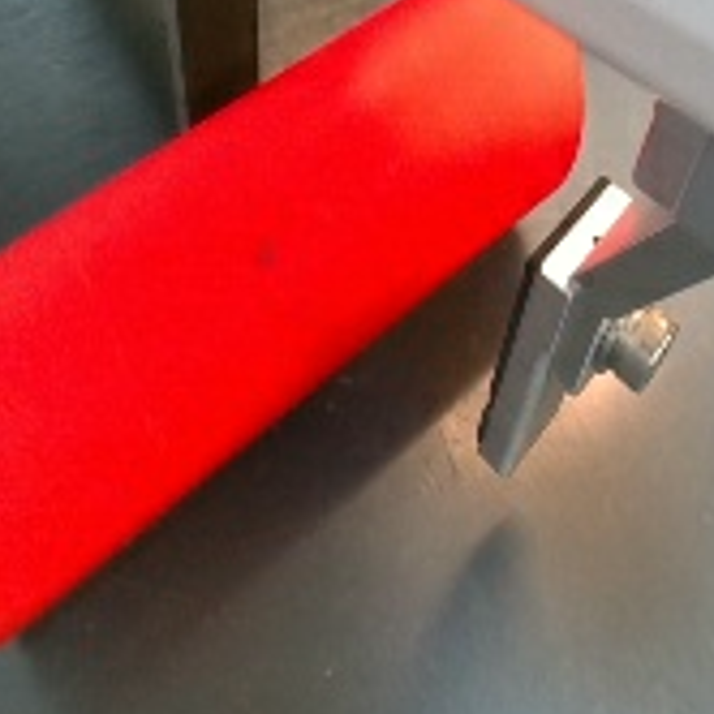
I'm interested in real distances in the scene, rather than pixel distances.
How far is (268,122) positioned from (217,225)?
2.1 cm

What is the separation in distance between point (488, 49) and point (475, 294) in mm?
48

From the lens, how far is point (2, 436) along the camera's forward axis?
106mm

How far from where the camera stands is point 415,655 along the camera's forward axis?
0.133 metres

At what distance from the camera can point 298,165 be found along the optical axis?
0.131 metres

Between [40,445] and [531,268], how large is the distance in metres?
0.086

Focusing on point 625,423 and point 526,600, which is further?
point 625,423

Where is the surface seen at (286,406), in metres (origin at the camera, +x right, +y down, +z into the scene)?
(-0.015, 0.008, 0.137)

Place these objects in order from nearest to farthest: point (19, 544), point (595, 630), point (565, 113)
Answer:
1. point (19, 544)
2. point (595, 630)
3. point (565, 113)

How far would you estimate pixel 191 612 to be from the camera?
135 mm

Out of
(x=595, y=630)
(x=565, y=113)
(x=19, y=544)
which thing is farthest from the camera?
(x=565, y=113)

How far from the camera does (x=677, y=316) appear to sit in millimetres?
175

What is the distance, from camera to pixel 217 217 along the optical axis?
12.3 centimetres

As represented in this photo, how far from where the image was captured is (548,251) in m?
0.116

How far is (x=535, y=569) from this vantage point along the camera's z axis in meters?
0.142

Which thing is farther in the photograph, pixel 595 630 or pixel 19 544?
pixel 595 630

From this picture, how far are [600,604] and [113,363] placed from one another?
0.102 metres

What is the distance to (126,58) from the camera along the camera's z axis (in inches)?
6.74

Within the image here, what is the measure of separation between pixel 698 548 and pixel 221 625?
0.330 feet

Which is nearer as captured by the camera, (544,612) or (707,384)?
(544,612)

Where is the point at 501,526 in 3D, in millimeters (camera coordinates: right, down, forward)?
(31, 27, 146)

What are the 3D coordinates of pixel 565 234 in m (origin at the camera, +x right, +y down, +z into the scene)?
(0.035, -0.015, 0.118)

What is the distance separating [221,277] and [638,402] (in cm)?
10.1
